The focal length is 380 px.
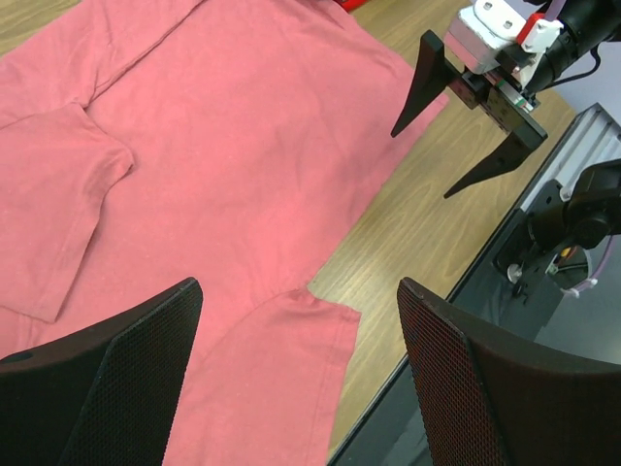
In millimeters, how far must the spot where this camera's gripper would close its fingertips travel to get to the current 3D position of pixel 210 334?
267

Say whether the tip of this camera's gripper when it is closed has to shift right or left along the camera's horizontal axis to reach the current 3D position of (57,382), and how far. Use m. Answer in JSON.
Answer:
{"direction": "left", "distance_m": 0.040}

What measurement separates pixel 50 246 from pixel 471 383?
0.393 metres

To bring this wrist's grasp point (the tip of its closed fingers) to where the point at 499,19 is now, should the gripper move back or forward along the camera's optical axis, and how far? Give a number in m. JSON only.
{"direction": "forward", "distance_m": 0.106}

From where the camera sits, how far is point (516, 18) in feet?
0.843

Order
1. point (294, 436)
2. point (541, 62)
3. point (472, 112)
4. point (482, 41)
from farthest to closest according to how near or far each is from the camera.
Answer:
point (472, 112) > point (294, 436) > point (541, 62) > point (482, 41)

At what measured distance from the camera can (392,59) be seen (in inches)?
21.92

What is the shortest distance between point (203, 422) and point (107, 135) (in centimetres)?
31.1

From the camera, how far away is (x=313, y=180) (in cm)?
46.7

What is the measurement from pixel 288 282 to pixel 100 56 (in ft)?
1.084

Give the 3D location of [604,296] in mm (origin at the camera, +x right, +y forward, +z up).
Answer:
(437, 564, -88)

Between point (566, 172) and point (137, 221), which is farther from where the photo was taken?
point (566, 172)

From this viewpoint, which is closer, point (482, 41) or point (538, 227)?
point (482, 41)

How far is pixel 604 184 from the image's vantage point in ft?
1.416

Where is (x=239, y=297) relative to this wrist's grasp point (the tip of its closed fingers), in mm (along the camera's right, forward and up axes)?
(-72, 254, -45)

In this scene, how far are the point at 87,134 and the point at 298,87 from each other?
255 mm

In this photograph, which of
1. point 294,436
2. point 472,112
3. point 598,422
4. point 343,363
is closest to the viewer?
point 598,422

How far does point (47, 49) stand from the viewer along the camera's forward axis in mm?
409

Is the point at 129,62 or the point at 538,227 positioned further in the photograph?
the point at 538,227

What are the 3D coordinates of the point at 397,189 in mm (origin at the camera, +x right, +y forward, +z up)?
(112, 504, 63)

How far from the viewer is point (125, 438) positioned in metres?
0.092

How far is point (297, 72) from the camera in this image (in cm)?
50.1

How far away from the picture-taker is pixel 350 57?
0.535m

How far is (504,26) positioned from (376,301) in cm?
30.0

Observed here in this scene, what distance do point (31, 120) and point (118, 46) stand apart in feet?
0.427

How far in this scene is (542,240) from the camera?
522 mm

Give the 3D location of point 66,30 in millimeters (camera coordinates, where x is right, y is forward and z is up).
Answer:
(-277, 421, 232)
